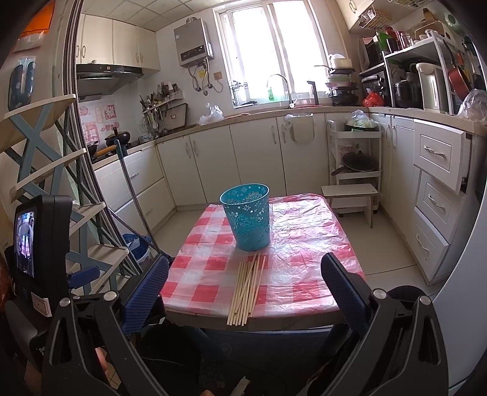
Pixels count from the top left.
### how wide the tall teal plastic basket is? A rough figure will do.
~11 cm

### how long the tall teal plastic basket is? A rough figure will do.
~19 cm

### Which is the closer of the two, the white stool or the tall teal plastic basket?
the tall teal plastic basket

